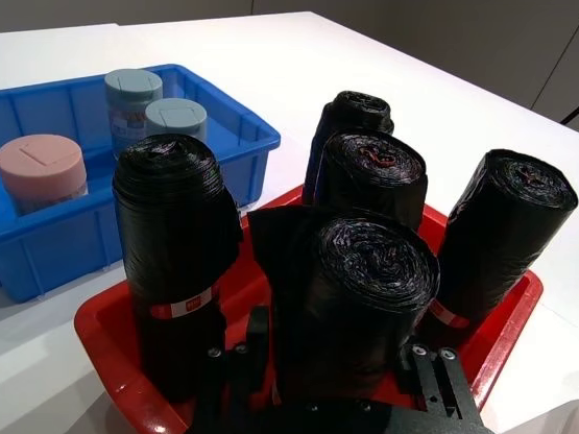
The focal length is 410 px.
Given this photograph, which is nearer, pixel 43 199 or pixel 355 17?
pixel 43 199

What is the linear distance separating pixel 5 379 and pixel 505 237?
0.29m

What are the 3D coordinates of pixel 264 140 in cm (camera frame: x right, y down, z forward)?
(-2.1, -6.6, 35.1)

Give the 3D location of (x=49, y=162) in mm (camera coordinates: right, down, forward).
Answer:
(-154, -35, 267)

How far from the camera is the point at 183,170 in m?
0.16

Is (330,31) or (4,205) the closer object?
(4,205)

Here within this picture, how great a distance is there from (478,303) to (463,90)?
607mm

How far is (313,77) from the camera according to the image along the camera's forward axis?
0.66 m

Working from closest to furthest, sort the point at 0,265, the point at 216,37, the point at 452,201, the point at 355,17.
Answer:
the point at 0,265 → the point at 452,201 → the point at 216,37 → the point at 355,17

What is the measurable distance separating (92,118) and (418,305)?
1.232 feet

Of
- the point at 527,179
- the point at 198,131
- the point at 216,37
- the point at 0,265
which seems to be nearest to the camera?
the point at 527,179

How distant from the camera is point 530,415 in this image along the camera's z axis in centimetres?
28.4

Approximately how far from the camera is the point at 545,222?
176 millimetres

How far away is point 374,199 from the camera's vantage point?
0.17m

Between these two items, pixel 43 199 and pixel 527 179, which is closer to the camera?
pixel 527 179

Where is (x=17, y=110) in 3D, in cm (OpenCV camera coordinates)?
(-23.1, -9.1, 35.3)

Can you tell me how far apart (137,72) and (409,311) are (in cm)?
35.3

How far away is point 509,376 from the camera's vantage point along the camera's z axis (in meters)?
0.30

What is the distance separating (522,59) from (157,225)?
1.99 m

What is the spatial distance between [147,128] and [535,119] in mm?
650

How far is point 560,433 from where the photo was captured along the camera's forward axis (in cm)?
27.4

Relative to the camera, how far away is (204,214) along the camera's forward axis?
165 millimetres

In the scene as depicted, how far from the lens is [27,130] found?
366 millimetres
